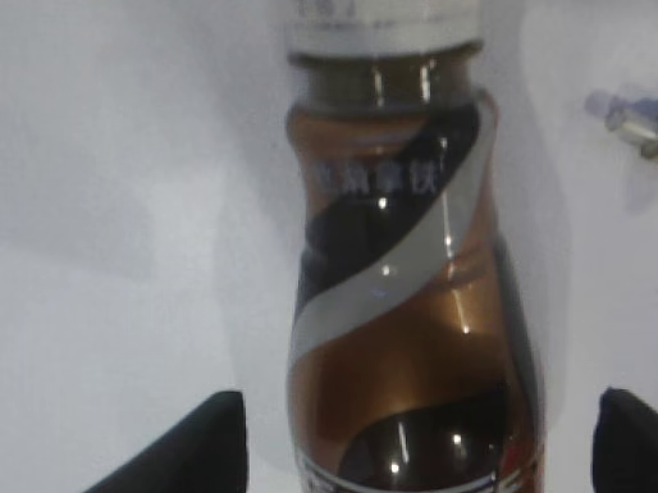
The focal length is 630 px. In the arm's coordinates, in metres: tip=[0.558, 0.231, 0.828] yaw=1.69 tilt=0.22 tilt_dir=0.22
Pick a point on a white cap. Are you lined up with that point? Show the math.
White cap: at (385, 14)
Going straight down, the gripper lands at: (422, 435)
Gap right in the image ~ -0.006 m
Gap up in the image ~ 0.074 m
Image right, in the arm's axes = (cos(yaw), sin(yaw)) = (cos(1.69), sin(1.69)) = (-0.119, 0.993)
Image up, in the arm's axes = (-sin(yaw), cos(yaw)) = (-0.993, -0.119)
Move = gap right * image right + gap up * image up = -0.006 * (-0.119, 0.993) + 0.074 * (-0.993, -0.119) = (-0.073, -0.015) m
Goal = tip + move = (0.558, 0.231) + (-0.073, -0.015) = (0.485, 0.216) m
Length of the move = sqrt((-0.073)**2 + (-0.015)**2) = 0.075 m
Lined up (within 0.02 m)? 0.075 >= 0.02, so no
